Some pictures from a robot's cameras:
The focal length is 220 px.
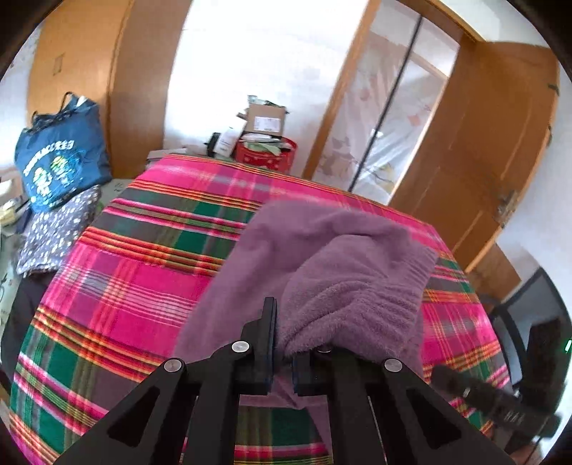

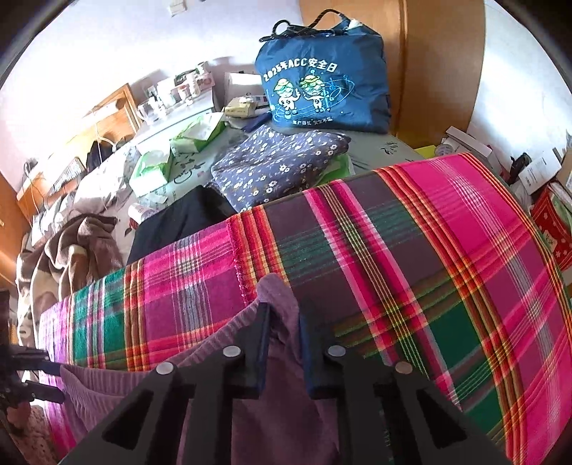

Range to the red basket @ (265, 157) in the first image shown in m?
0.976
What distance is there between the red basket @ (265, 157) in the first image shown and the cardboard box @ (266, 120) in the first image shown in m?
0.231
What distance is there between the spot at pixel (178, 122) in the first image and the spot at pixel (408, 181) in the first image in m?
1.682
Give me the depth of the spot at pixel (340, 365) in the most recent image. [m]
0.070
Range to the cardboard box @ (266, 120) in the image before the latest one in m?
1.000
